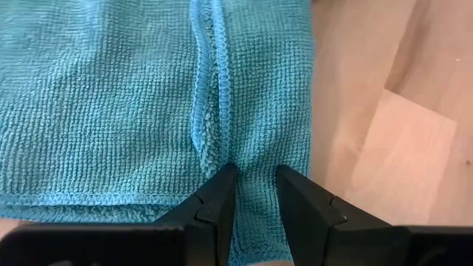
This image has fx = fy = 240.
Which way and how far, horizontally and vertically, to line the fingers up with the teal cloth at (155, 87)?
=> Lining the jaws up with the teal cloth requires a translation of 4.9 centimeters to the left and 3.8 centimeters up.
find the forward offset of the teal cloth from the fingertips along the gripper's axis
=> The axial distance from the jaws to the teal cloth is 1.5 centimeters.
